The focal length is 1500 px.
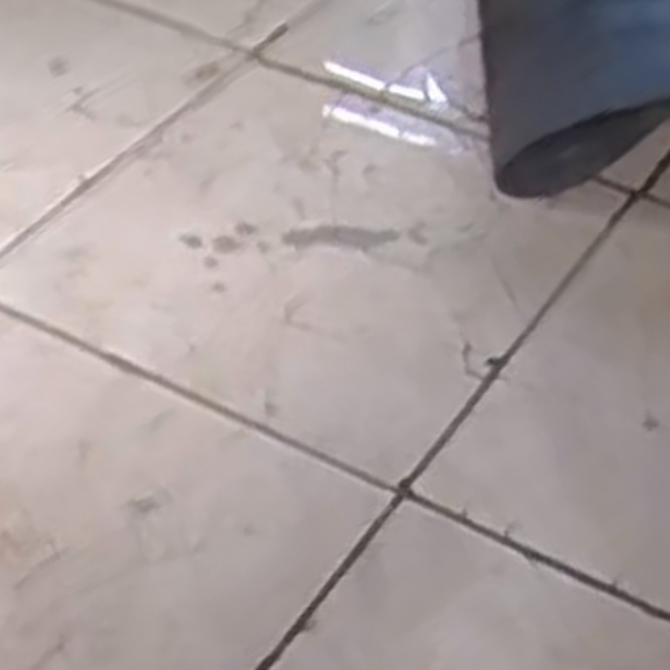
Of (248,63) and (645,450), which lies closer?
(645,450)

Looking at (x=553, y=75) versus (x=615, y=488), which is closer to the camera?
(x=615, y=488)

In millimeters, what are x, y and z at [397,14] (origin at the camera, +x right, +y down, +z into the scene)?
(63, -321, 1497)

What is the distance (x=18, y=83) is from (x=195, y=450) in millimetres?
503

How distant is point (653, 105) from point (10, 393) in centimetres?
61.2

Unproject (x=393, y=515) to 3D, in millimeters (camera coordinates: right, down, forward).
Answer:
(41, 126, 1047)

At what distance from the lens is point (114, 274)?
1232 mm

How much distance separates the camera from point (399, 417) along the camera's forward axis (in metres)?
1.11

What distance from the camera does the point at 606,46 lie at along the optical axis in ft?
4.33

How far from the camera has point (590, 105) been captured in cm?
131.4

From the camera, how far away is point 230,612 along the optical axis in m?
0.99

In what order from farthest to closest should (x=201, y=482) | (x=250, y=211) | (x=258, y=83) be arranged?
1. (x=258, y=83)
2. (x=250, y=211)
3. (x=201, y=482)

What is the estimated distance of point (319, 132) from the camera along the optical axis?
1.36 meters

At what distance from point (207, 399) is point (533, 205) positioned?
14.18 inches

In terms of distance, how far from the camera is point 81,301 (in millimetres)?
1208

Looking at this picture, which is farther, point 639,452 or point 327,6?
point 327,6

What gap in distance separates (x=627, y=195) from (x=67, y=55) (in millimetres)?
553

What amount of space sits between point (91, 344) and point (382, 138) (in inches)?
13.94

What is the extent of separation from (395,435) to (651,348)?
0.705 ft

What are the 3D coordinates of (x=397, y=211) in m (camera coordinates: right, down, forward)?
(0.054, -0.107, 1.292)

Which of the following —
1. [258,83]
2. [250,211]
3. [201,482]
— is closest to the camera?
[201,482]

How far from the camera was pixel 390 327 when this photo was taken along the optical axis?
1.18 meters

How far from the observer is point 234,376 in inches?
44.74
